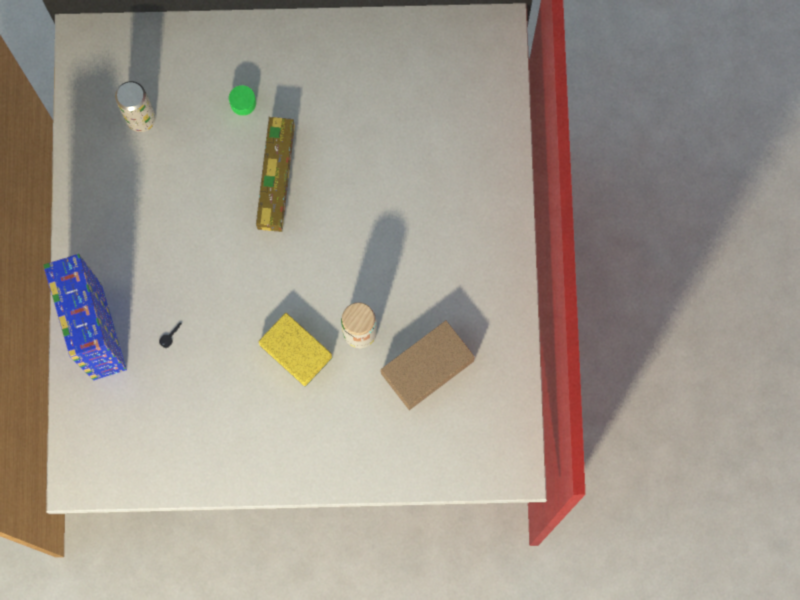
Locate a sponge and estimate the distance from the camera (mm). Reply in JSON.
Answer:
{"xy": [295, 349], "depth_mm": 3127}

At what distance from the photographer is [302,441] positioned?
10.261 feet

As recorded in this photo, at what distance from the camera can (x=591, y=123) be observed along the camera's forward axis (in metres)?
4.176

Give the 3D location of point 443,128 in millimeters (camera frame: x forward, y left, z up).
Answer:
(3246, -78, 308)

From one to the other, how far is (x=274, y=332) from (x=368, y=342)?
164 millimetres

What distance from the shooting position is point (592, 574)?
155.84 inches

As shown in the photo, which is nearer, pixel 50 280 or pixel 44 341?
pixel 50 280

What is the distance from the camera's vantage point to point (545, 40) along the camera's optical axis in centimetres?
325.6

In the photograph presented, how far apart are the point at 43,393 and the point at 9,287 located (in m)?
0.378

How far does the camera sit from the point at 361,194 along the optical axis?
322.1cm

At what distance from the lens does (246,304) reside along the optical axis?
3.179 metres

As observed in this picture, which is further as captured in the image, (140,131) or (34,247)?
(34,247)

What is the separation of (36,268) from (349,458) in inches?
38.01

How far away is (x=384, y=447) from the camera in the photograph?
3.125 m

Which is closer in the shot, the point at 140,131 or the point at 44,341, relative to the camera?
the point at 140,131

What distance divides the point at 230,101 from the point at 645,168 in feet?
4.165

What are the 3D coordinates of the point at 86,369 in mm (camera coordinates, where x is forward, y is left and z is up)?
(3051, 528, -117)

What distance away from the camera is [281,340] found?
3.130 metres
